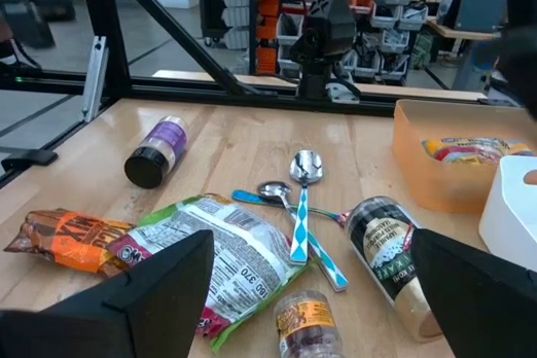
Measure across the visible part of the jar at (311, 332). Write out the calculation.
Actual span ≈ 3.7 cm
Opposite edges: (280, 342), (335, 326)
Span in the image = sqrt((335 - 280)^2 + (342 - 326)^2) = 57 px
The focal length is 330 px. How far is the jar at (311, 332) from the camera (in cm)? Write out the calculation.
Depth = focal length * actual span / span in the image = 330 * 3.7 / 57 = 21.4 cm
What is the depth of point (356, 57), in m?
2.118
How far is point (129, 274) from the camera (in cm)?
7.3
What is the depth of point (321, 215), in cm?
36.7
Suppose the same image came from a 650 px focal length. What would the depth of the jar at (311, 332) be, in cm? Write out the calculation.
Depth = focal length * actual span / span in the image = 650 * 3.7 / 57 = 42.2 cm
